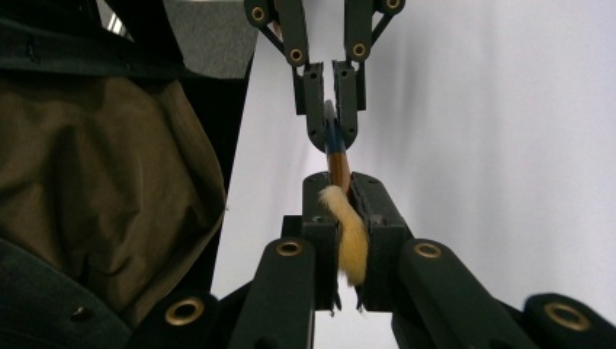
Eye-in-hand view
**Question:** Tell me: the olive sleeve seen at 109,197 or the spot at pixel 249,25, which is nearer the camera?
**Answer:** The olive sleeve seen at 109,197.

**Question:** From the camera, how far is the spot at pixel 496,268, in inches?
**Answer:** About 8.2 in.

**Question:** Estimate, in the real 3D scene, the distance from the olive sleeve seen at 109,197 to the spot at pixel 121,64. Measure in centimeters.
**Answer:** About 15.0 cm.

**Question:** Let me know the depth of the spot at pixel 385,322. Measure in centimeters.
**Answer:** About 20.7 cm.

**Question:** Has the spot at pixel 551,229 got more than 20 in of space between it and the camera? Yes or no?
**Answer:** No.

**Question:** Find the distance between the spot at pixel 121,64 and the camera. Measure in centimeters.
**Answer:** About 34.8 cm.

